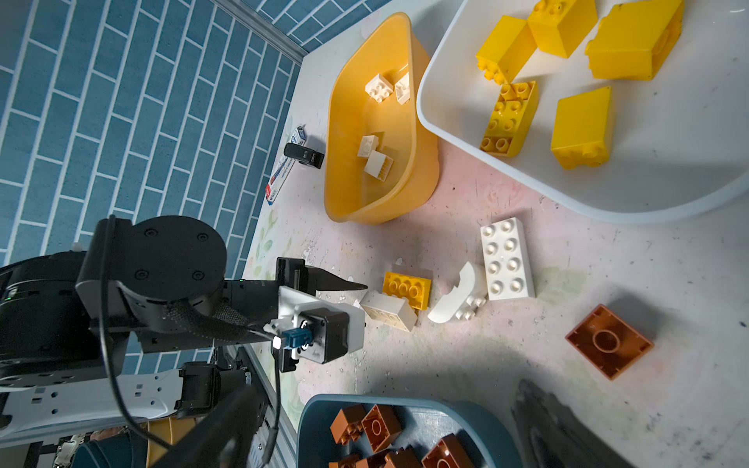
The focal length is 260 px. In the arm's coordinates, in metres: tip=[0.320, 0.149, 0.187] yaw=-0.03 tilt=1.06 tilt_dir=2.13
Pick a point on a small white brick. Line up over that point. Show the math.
Small white brick: pixel (503, 236)
Going straight down, the gripper lands at: (531, 367)
Offset right in the picture ≈ 0.002 m
Offset up in the picture ≈ 0.099 m
Picture right, in the arm's axes = (cos(yaw), sin(yaw)) = (cos(-0.03), sin(-0.03)) = (1.000, -0.030)
Picture up, in the arm's axes = (-sin(yaw), cos(yaw)) = (0.030, 1.000)
Move = offset right × picture right + offset up × picture up = 0.002 × (1.000, -0.030) + 0.099 × (0.030, 1.000) = (0.005, 0.099) m
Target = tip + move = (0.320, 0.149) + (0.005, 0.099) = (0.325, 0.248) m
Distance to move = √(0.005² + 0.099²) = 0.099 m
Already lined up (within 0.02 m)? 0.099 ≥ 0.02, so no
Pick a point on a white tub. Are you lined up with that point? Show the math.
White tub: pixel (675, 171)
Going straight down, the gripper lands at: (531, 367)
Offset right in the picture ≈ 0.111 m
Offset up in the picture ≈ 0.117 m
Picture right, in the arm's axes = (cos(yaw), sin(yaw)) = (cos(-0.03), sin(-0.03)) = (1.000, -0.030)
Picture up, in the arm's axes = (-sin(yaw), cos(yaw)) = (0.030, 1.000)
Move = offset right × picture right + offset up × picture up = 0.111 × (1.000, -0.030) + 0.117 × (0.030, 1.000) = (0.115, 0.114) m
Target = tip + move = (0.320, 0.149) + (0.115, 0.114) = (0.435, 0.263) m
Distance to move = √(0.115² + 0.114²) = 0.162 m
Lined up (within 0.02 m)? 0.162 ≥ 0.02, so no
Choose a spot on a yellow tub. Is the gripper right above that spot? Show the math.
Yellow tub: pixel (399, 127)
Going straight down, the gripper lands at: (531, 367)
Offset right in the picture ≈ -0.118 m
Offset up in the picture ≈ 0.294 m
Picture right, in the arm's axes = (cos(yaw), sin(yaw)) = (cos(-0.03), sin(-0.03)) = (1.000, -0.030)
Picture up, in the arm's axes = (-sin(yaw), cos(yaw)) = (0.030, 1.000)
Move = offset right × picture right + offset up × picture up = -0.118 × (1.000, -0.030) + 0.294 × (0.030, 1.000) = (-0.109, 0.298) m
Target = tip + move = (0.320, 0.149) + (-0.109, 0.298) = (0.211, 0.447) m
Distance to move = √((-0.109)² + 0.298²) = 0.317 m
Lined up (within 0.02 m)? 0.317 ≥ 0.02, so no
